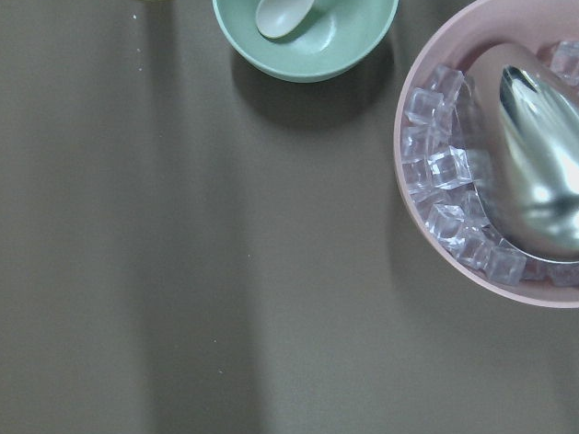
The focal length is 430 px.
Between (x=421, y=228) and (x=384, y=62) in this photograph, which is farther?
(x=384, y=62)

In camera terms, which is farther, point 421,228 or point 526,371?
point 526,371

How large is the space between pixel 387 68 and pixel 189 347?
28.4 cm

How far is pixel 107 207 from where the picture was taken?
1.171 feet

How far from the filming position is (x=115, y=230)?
1.167 feet

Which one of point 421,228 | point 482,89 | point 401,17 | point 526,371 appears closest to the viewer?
point 421,228

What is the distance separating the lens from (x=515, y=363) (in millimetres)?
339

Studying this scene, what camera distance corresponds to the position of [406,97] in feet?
0.881

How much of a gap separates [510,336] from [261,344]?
7.88 inches

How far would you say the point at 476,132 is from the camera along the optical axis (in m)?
0.296

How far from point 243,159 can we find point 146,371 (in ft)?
0.625

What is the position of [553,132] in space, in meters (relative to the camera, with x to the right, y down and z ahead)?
(0.166, -0.053, 0.265)

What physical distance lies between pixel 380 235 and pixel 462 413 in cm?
15.5

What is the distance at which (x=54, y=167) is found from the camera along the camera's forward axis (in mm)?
360

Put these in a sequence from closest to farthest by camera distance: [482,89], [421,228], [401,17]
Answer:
1. [421,228]
2. [482,89]
3. [401,17]

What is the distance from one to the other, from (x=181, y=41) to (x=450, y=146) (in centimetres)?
23.8

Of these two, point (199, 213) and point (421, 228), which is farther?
point (199, 213)

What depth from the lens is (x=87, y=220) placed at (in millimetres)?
357

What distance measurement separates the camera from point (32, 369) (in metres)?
0.350

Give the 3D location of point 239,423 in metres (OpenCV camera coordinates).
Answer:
(-0.040, 0.166, 0.343)

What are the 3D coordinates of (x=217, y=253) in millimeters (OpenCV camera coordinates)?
(-59, 30, 352)

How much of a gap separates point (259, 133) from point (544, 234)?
0.222 metres

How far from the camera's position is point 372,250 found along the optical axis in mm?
348
